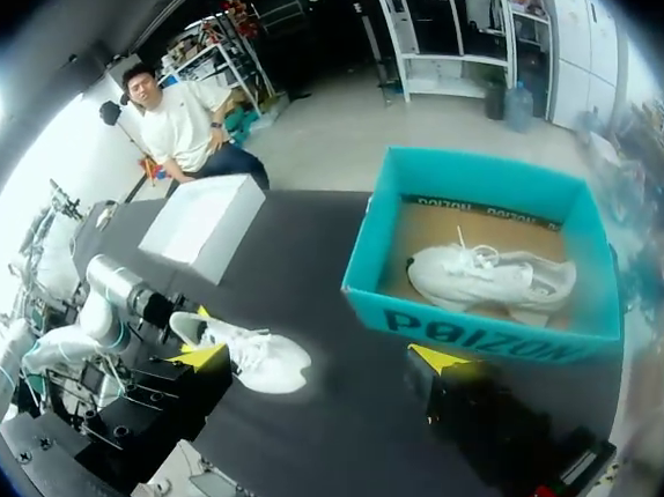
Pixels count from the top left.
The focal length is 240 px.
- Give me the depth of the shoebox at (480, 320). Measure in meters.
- 0.21 m.
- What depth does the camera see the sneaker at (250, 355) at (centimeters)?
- 34 cm.
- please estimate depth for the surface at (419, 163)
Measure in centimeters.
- 41 cm.
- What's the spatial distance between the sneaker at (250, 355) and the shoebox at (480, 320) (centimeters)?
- 33 cm.
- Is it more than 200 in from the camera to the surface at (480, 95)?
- No.
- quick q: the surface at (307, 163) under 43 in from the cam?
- No.
